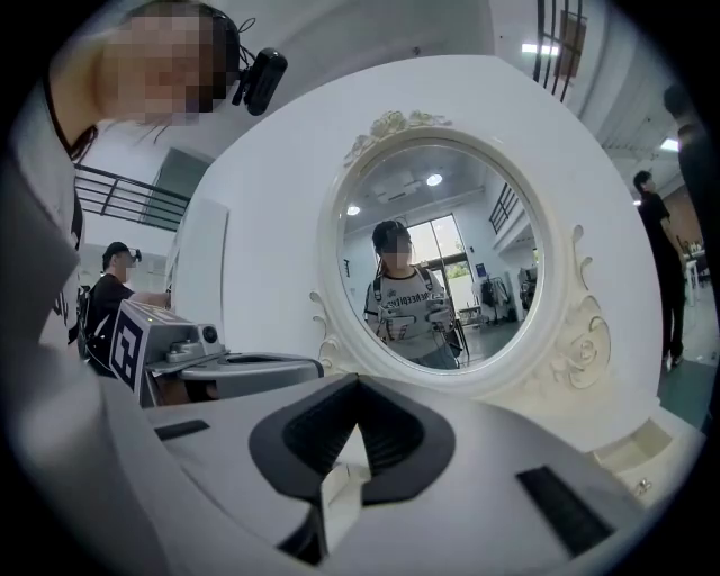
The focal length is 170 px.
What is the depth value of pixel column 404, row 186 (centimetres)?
37.1 centimetres.

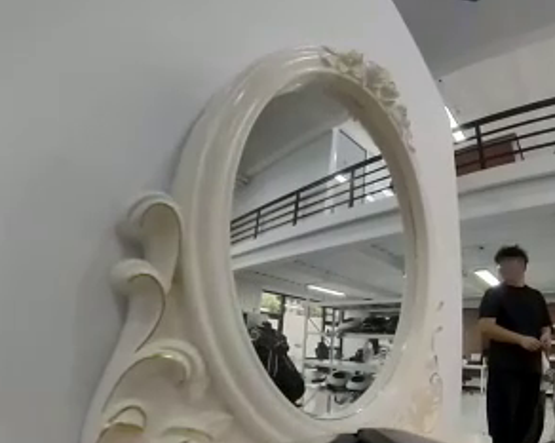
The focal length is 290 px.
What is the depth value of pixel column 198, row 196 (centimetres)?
28.4 centimetres.

